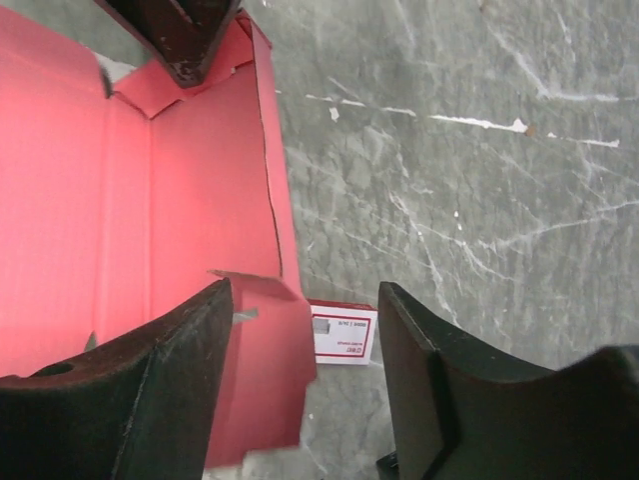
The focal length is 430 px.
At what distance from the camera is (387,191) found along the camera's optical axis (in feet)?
0.987

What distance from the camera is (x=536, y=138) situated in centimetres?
35.1

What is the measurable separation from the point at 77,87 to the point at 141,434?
178 millimetres

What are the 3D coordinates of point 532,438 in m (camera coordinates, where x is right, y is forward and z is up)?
(0.024, 0.049, -0.023)

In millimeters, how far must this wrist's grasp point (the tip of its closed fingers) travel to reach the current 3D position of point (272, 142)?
61

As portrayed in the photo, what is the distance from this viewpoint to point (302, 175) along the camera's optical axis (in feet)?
0.900

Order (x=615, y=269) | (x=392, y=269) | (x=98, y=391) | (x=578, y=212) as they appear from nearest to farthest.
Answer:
(x=98, y=391)
(x=392, y=269)
(x=578, y=212)
(x=615, y=269)

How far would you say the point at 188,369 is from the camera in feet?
0.335

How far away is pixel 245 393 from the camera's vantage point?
0.138 m

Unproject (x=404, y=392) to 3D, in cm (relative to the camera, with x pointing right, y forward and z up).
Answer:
(2.0, 10.3, -3.6)

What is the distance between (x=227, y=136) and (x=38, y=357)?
0.367 feet

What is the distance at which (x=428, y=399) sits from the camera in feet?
0.269

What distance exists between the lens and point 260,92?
17.6cm

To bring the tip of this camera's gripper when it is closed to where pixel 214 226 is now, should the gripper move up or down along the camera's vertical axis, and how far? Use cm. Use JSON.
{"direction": "up", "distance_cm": 2.3}

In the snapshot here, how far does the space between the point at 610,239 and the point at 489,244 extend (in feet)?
0.496

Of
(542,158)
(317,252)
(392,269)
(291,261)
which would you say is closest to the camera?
(291,261)

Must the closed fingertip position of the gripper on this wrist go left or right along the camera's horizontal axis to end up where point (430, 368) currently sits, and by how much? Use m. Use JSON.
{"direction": "right", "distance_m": 0.025}

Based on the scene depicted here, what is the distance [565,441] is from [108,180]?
0.200 meters

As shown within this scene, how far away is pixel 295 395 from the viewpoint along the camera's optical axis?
0.138 metres

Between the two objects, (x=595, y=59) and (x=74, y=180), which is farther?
(x=595, y=59)

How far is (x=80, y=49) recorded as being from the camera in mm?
204

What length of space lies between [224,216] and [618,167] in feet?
1.278

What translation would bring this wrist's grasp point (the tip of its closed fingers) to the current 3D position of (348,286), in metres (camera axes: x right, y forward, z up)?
(0.025, 0.147, -0.014)

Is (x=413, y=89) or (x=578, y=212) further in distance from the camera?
(x=578, y=212)

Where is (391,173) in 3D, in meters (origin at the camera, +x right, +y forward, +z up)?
(0.050, 0.300, 0.046)

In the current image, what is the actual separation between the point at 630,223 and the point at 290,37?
0.367 m

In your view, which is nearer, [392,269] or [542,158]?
[392,269]
